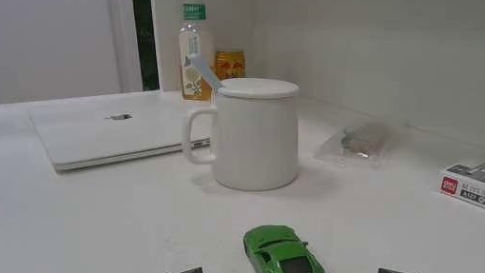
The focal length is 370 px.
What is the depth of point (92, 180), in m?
0.388
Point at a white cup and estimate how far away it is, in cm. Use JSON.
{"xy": [254, 134], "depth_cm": 34.6}
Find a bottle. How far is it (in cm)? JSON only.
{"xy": [194, 44], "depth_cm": 69.6}
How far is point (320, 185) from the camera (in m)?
0.385
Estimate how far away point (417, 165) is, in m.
0.441
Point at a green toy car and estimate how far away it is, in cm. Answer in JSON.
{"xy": [286, 263], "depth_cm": 22.7}
